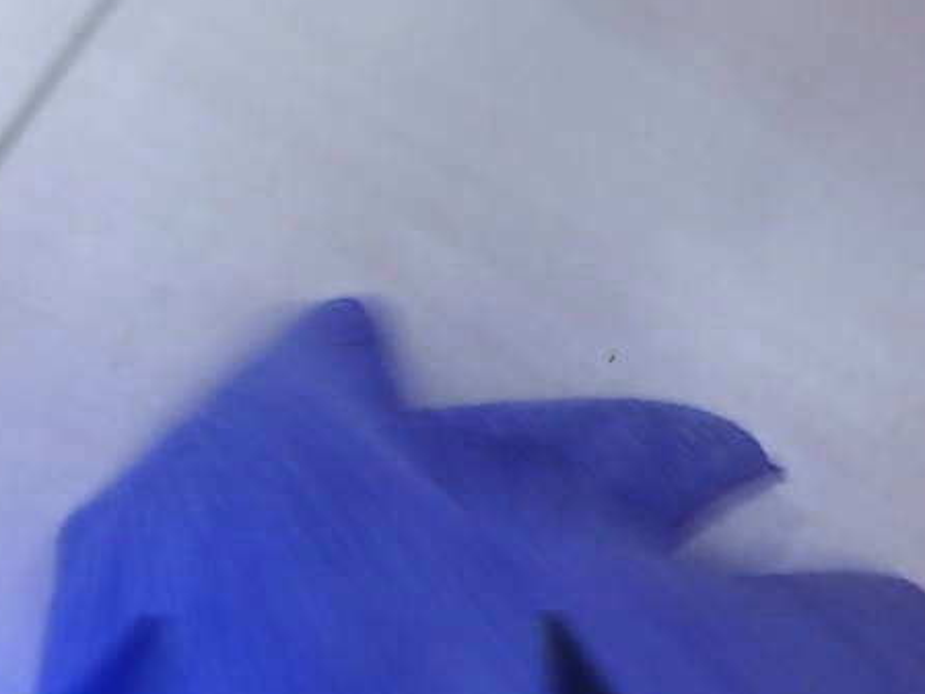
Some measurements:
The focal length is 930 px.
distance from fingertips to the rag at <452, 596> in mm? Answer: 120
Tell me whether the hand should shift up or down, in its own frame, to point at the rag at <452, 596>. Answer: down
